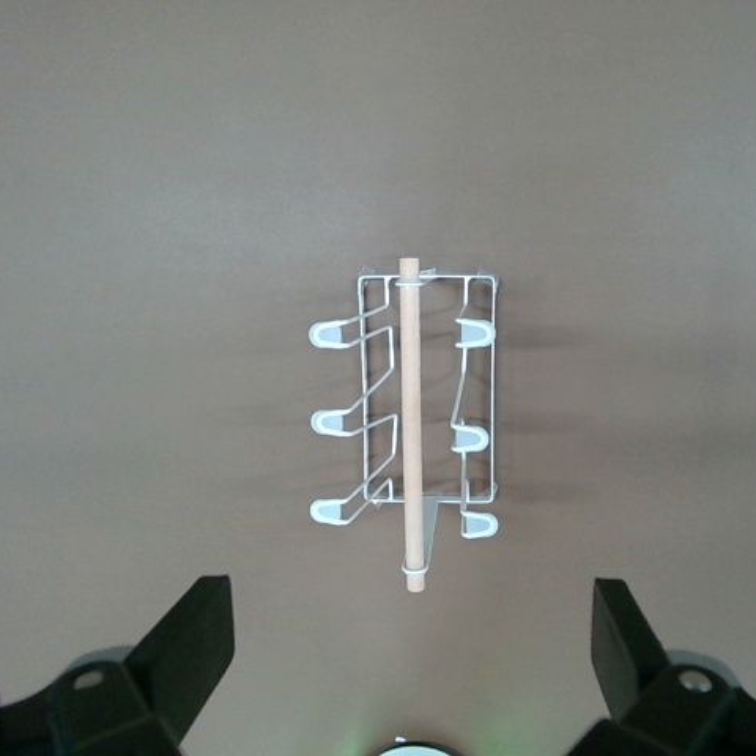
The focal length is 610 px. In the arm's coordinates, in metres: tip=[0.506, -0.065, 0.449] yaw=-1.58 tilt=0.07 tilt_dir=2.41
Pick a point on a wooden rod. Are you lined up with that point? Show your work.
Wooden rod: pixel (408, 263)
Going straight down, the gripper lands at: (461, 384)
Offset right in the image ≈ -0.028 m
Offset up in the image ≈ 0.109 m
Image right, in the arm's axes = (cos(yaw), sin(yaw)) = (cos(-1.58), sin(-1.58)) = (-0.009, -1.000)
Image up, in the arm's axes = (-sin(yaw), cos(yaw)) = (1.000, -0.009)
Move = offset right * image right + offset up * image up = -0.028 * (-0.009, -1.000) + 0.109 * (1.000, -0.009) = (0.109, 0.027) m
Goal = tip + move = (0.506, -0.065) + (0.109, 0.027) = (0.615, -0.038) m
Distance to move = sqrt(0.109^2 + 0.027^2) = 0.112 m
Lined up (within 0.02 m)? 0.112 >= 0.02, so no
